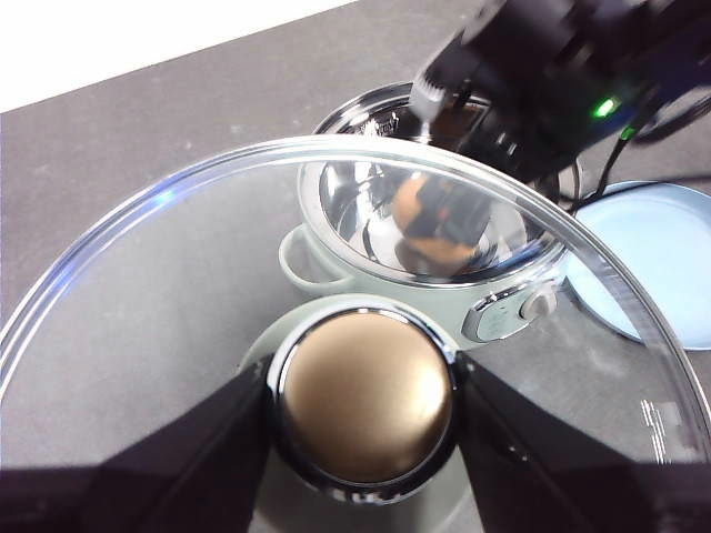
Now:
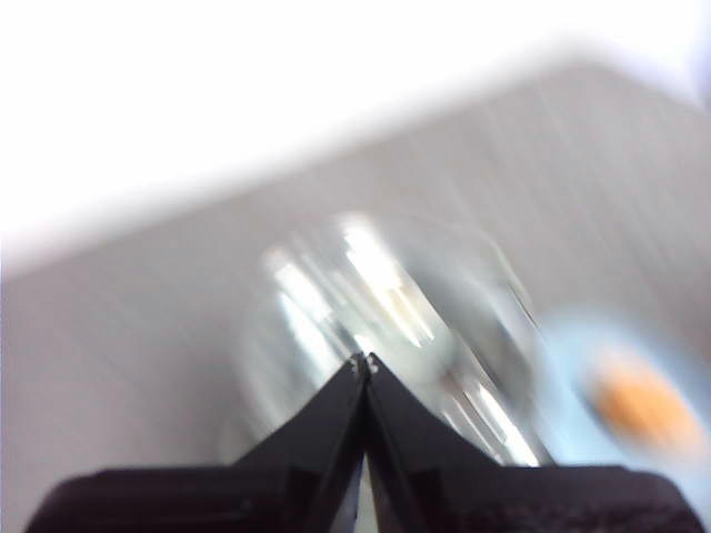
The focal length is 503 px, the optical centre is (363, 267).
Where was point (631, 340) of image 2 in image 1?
[688, 211]
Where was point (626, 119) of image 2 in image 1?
out of view
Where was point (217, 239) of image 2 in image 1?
[277, 92]
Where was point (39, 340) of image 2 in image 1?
[114, 172]
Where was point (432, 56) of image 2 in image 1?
out of view
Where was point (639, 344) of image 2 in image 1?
[695, 216]
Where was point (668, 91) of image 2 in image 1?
out of view
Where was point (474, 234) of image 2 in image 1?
hidden
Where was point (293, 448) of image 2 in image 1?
on the gripper
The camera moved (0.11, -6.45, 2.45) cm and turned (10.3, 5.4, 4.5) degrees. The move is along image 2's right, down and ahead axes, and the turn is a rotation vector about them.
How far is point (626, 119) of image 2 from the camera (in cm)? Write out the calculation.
Same point in image 1: out of view, so can't triangulate
Estimated depth ≈ 84.7 cm
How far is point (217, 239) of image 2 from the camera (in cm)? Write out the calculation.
Same point in image 1: (277, 92)
Lens distortion: small
Without the rotation = (277, 92) rotated by (-10.3, -5.4, -4.5) degrees = (222, 195)
Parallax in y = 195 − 239 = -44 px
Pixels from centre = 195 − 267 = -72 px
Depth = (focal length × move down − pixels from centre × move ahead) ÷ parallax = (503 × (-6.45) − (-72) × 2.45) ÷ (-44) = (-3244.35 − (-176.4)) ÷ (-44) = -3067.95 ÷ (-44) = 69.7 cm
